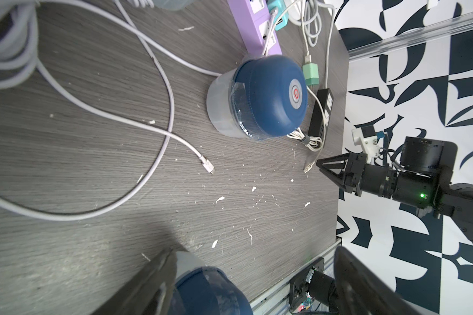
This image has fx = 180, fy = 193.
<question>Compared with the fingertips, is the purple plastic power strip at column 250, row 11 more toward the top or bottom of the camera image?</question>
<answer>Top</answer>
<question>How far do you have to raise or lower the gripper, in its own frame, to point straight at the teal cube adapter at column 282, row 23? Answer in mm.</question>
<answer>up: 140</answer>
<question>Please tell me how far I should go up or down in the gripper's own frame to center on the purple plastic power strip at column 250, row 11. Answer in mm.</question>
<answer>up: 143</answer>
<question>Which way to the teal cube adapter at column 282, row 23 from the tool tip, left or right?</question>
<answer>right</answer>
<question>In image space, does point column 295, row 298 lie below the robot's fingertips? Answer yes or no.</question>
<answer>Yes</answer>
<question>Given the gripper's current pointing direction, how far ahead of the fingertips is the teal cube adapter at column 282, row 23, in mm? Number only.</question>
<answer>323</answer>
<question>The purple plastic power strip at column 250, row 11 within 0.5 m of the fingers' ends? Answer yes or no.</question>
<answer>Yes</answer>
